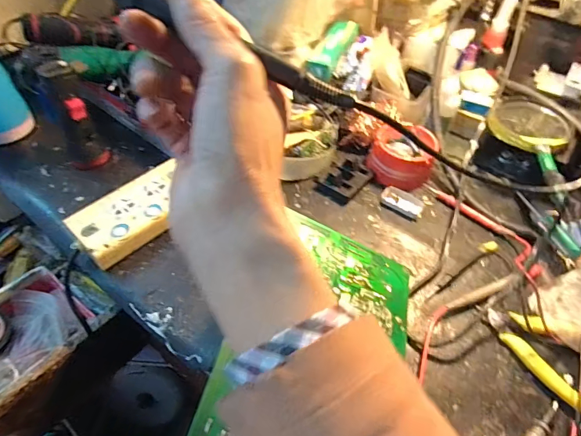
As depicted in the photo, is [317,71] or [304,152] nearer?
[304,152]

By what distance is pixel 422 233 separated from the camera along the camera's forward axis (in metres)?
0.474

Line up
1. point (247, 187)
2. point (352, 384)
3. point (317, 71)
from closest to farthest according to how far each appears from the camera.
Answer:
1. point (352, 384)
2. point (247, 187)
3. point (317, 71)

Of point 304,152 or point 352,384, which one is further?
point 304,152

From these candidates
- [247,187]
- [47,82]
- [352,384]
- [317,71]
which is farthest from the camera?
[317,71]

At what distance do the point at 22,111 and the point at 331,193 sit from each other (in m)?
0.448

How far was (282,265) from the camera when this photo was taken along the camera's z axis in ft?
0.587

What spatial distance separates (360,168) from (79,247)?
352 millimetres

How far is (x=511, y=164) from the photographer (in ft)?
1.798

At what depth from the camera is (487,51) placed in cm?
60.4

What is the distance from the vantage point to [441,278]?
16.90 inches

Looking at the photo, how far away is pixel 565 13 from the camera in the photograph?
0.552m

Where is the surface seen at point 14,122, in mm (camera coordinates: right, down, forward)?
(-385, -133, 547)

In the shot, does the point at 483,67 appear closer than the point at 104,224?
No

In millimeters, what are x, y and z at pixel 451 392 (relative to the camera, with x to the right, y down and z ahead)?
(145, 157, 353)

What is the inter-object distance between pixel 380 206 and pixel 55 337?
16.68 inches

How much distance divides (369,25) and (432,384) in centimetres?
55.9

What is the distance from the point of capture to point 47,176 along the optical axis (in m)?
0.494

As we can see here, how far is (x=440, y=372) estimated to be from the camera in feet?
1.199

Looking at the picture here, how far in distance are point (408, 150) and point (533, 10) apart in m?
0.295

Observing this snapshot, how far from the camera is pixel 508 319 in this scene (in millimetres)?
396

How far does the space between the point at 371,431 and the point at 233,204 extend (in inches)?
4.38

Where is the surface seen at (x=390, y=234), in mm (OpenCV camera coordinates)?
(119, 20, 470)
